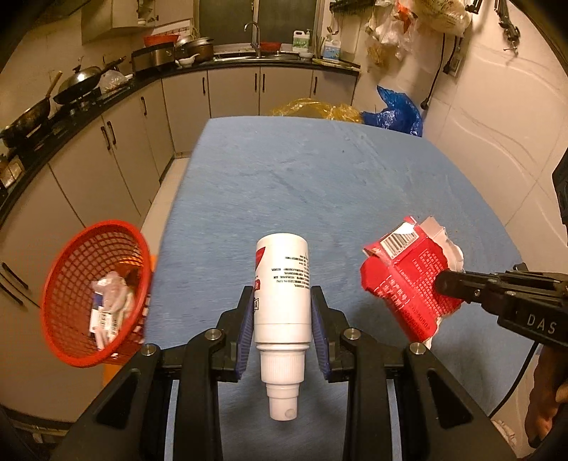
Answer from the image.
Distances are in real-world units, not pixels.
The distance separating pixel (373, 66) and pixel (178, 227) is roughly 1464mm.
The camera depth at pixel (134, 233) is 227mm.
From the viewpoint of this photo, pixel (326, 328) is 82mm away.
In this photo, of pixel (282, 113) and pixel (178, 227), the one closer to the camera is pixel (178, 227).
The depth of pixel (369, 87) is 1100mm.
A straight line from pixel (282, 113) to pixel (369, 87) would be 708mm long.
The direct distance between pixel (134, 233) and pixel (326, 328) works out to 253mm.
